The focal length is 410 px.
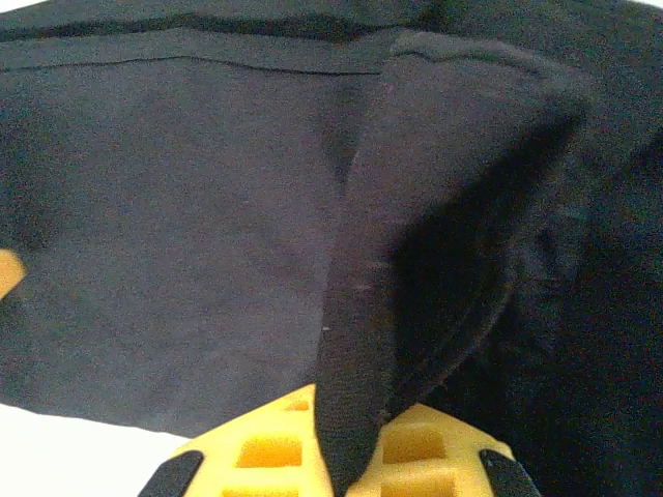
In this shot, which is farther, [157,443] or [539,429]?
[157,443]

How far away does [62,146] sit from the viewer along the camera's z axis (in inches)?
8.99

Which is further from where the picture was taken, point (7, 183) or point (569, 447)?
point (7, 183)

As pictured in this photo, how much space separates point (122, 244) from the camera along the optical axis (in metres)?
0.22

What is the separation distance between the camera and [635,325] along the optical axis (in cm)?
13.5

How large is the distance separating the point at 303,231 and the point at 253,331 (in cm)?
5.9

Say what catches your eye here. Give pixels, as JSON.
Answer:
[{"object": "black skirt", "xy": [414, 207]}]

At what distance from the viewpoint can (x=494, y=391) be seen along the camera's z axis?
0.502 feet

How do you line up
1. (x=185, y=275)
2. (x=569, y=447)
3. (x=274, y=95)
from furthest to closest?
(x=185, y=275) → (x=274, y=95) → (x=569, y=447)

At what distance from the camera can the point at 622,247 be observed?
134 millimetres

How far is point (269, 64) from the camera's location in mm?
171

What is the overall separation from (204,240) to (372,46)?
0.12 meters

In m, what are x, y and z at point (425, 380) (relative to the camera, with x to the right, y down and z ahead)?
(0.020, 0.028, 0.088)

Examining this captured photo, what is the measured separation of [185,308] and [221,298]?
0.073 feet

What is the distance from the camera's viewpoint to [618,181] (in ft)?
0.44

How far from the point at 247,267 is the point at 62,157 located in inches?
5.28

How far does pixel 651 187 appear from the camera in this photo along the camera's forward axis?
0.13 metres

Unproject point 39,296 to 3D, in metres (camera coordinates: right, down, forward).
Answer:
(-0.185, 0.028, 0.256)
